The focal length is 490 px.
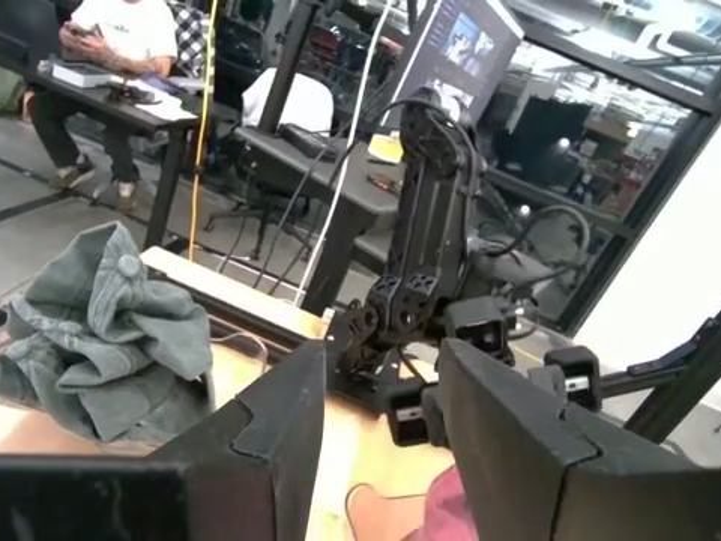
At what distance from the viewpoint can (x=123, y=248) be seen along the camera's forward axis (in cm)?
35.5

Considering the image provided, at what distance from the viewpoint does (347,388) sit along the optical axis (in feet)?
2.206

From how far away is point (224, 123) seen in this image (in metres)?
3.230

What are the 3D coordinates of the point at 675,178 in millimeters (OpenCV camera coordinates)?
(1943, -572, 3132)

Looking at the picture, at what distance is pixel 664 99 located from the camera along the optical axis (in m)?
3.122

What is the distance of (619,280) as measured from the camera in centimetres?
334.8

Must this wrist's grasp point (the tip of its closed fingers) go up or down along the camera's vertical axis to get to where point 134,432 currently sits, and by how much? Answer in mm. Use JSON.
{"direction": "down", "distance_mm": 101}

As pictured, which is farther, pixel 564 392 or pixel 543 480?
pixel 564 392

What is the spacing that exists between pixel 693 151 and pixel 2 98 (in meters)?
4.662

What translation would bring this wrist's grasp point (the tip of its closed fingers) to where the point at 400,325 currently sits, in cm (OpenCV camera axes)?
(4.3, 4.4, 46.4)

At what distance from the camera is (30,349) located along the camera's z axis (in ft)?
1.108

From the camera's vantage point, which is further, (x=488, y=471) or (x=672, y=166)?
(x=672, y=166)

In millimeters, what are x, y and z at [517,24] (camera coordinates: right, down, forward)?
(406, -639, 1293)

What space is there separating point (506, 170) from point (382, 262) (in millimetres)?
2795

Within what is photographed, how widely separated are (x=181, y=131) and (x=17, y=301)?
6.061 feet

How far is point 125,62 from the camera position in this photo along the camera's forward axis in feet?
7.503

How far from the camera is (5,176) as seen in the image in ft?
8.943

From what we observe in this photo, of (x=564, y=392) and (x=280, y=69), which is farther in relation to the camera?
(x=280, y=69)

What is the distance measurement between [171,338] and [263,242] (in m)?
2.752

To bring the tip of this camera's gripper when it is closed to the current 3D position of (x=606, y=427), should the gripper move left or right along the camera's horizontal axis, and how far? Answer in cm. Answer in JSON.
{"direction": "right", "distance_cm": 3.1}

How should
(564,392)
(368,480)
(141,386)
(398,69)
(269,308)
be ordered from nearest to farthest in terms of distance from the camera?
1. (141,386)
2. (564,392)
3. (368,480)
4. (269,308)
5. (398,69)

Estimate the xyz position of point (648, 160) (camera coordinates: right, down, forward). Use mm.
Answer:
(1844, -711, 3246)

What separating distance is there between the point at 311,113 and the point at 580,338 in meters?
2.406

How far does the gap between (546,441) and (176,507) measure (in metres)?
0.047

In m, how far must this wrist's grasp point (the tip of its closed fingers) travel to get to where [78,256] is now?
0.347

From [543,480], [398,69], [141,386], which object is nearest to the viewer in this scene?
[543,480]

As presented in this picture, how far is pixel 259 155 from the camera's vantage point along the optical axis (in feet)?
3.982
